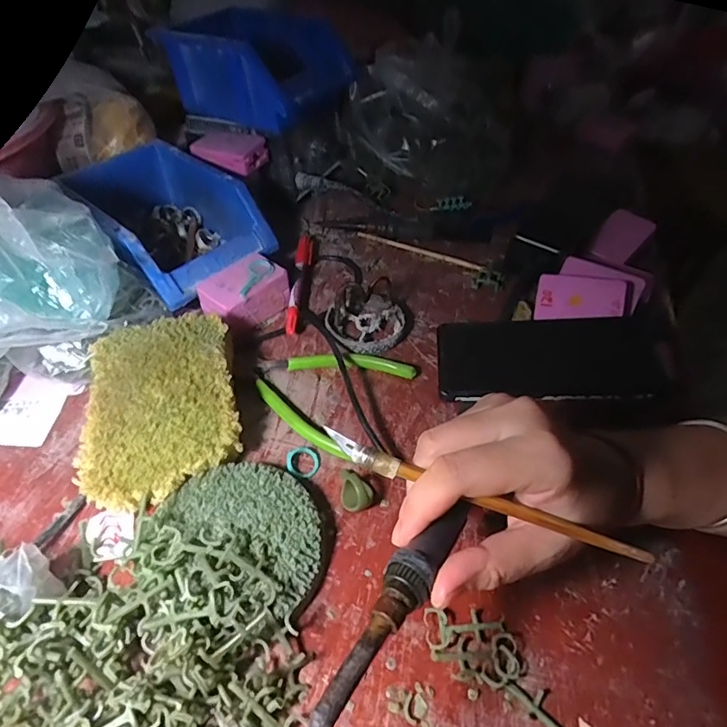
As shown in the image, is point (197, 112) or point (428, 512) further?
point (197, 112)

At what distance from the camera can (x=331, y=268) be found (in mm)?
489

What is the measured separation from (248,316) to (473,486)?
26.7 cm

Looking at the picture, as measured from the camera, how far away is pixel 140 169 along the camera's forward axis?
505 mm

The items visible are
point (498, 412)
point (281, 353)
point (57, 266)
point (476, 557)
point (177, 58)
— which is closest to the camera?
point (476, 557)

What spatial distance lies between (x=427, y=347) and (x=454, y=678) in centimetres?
24.4

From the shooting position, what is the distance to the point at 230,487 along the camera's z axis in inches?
11.91

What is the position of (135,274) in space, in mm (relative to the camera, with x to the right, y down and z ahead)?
(-188, -73, 401)

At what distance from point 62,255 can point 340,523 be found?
25.9 centimetres

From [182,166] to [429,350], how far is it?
1.017ft

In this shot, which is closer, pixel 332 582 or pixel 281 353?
pixel 332 582

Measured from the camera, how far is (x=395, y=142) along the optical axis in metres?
0.512

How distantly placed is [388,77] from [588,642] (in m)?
0.525

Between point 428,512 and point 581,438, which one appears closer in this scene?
point 428,512

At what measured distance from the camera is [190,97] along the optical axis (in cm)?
52.2

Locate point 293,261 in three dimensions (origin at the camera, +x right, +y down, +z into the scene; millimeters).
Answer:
(-71, -103, 489)

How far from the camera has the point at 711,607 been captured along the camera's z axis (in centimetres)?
28.0

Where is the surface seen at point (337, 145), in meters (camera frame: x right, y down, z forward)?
(-0.032, -0.266, 0.591)

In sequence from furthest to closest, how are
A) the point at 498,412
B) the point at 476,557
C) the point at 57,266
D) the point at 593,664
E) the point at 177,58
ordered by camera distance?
the point at 177,58
the point at 57,266
the point at 593,664
the point at 498,412
the point at 476,557

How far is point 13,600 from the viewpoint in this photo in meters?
0.235

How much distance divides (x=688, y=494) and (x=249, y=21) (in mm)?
634

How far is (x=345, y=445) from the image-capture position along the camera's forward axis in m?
0.238

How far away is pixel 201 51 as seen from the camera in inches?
18.53
